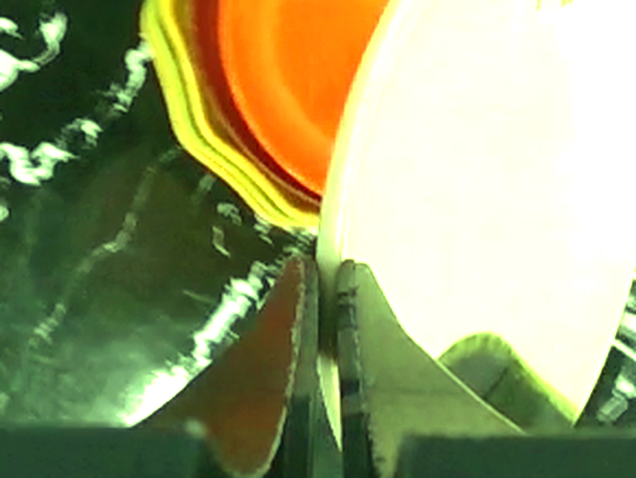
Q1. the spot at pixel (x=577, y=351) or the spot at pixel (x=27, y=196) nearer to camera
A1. The spot at pixel (x=577, y=351)

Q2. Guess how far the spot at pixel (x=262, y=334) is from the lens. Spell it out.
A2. One hundred four millimetres

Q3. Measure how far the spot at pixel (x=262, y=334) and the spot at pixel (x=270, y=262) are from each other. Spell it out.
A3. Three hundred millimetres

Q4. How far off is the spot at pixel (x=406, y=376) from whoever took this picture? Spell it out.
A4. Ninety millimetres

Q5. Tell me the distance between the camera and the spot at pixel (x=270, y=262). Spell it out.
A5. Four hundred three millimetres

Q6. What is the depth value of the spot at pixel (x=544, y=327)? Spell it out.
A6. Two hundred thirty-eight millimetres

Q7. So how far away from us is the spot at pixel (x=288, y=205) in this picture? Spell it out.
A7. Three hundred forty-eight millimetres

